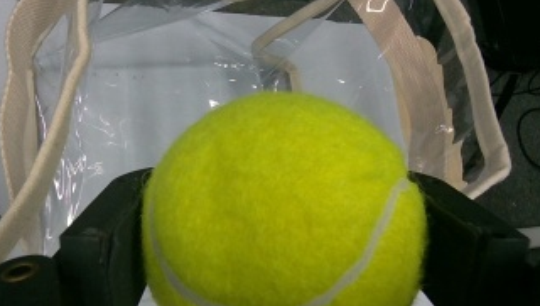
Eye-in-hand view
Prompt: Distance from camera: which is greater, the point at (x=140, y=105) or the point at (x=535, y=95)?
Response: The point at (x=535, y=95) is the farther one.

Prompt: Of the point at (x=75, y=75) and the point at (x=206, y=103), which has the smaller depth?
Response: The point at (x=75, y=75), I think.

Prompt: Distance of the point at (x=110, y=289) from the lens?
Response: 6.5 cm, roughly.

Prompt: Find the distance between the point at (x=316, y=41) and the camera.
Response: It's about 40.5 cm away.

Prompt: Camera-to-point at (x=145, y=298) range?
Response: Depth: 28.4 cm.

